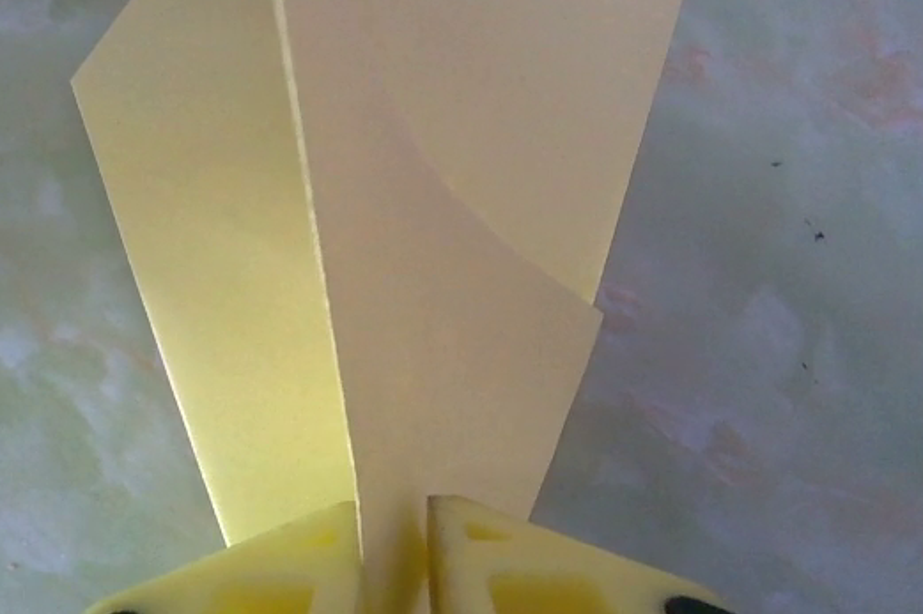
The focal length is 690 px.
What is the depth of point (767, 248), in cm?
13.6
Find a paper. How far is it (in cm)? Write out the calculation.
Pixel: (365, 105)
Edges: (97, 153), (598, 281)
Span in pixels = sqrt((598 - 97)^2 + (281 - 153)^2) = 517 px
Actual span: about 9.1 cm
Distance = focal length * actual span / span in pixels = 690 * 9.1 / 517 = 12.1 cm
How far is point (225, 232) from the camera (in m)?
0.113
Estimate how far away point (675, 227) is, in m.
0.133
